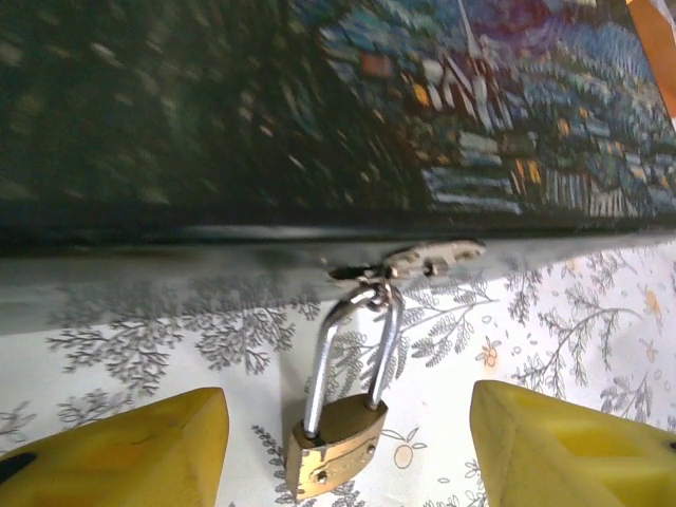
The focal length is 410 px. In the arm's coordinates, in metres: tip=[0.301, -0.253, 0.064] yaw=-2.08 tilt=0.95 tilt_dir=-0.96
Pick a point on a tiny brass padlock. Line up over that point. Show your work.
Tiny brass padlock: at (334, 443)
Where the gripper would land: (308, 406)
Gap right in the picture ≈ 0.008 m
Gap up in the picture ≈ -0.010 m
Picture right, in the arm's axes = (cos(yaw), sin(yaw)) = (cos(-2.08), sin(-2.08)) = (-0.487, -0.873)
Picture up, in the arm's axes = (-sin(yaw), cos(yaw)) = (0.873, -0.487)
Move = gap right × picture right + gap up × picture up = 0.008 × (-0.487, -0.873) + (-0.010) × (0.873, -0.487) = (-0.013, -0.002) m
New position = tip + move = (0.301, -0.253) + (-0.013, -0.002) = (0.288, -0.255) m
Length of the move = √((-0.013)² + (-0.002)²) = 0.013 m
Lined up already (within 0.02 m)? 0.013 < 0.02, so yes
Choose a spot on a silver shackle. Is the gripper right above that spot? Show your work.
Silver shackle: at (367, 295)
Where the gripper would land: (308, 406)
Gap right in the picture ≈ -0.002 m
Gap up in the picture ≈ 0.023 m
Picture right, in the arm's axes = (cos(yaw), sin(yaw)) = (cos(-2.08), sin(-2.08)) = (-0.487, -0.873)
Picture up, in the arm's axes = (-sin(yaw), cos(yaw)) = (0.873, -0.487)
Move = gap right × picture right + gap up × picture up = -0.002 × (-0.487, -0.873) + 0.023 × (0.873, -0.487) = (0.021, -0.009) m
New position = tip + move = (0.301, -0.253) + (0.021, -0.009) = (0.322, -0.262) m
Length of the move = √(0.021² + (-0.009)²) = 0.023 m
Lined up (within 0.02 m)? 0.023 ≥ 0.02, so no
